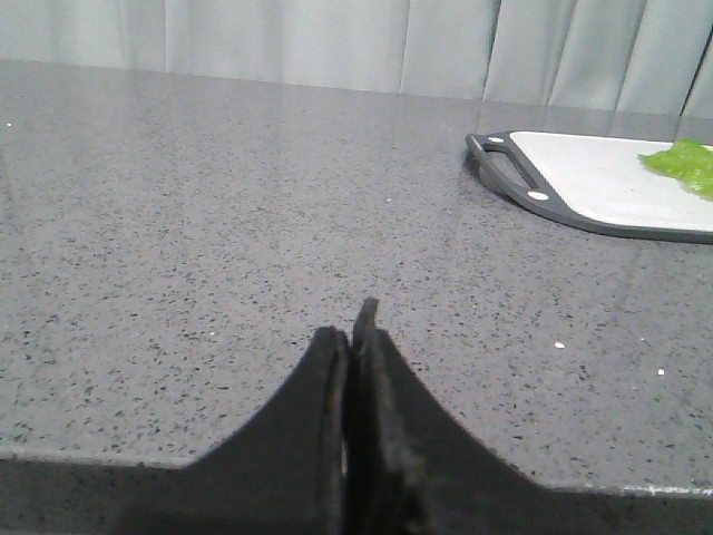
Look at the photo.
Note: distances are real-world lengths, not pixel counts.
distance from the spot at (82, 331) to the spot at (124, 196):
15.2 centimeters.
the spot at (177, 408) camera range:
20.0 centimeters.
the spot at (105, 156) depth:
43.1 centimeters.
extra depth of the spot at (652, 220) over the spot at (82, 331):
14.9 centimeters.
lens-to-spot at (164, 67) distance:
74.0 centimeters.
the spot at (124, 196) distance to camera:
36.6 centimeters.
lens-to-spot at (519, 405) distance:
21.6 centimeters.
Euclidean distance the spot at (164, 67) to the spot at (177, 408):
64.5 centimeters.
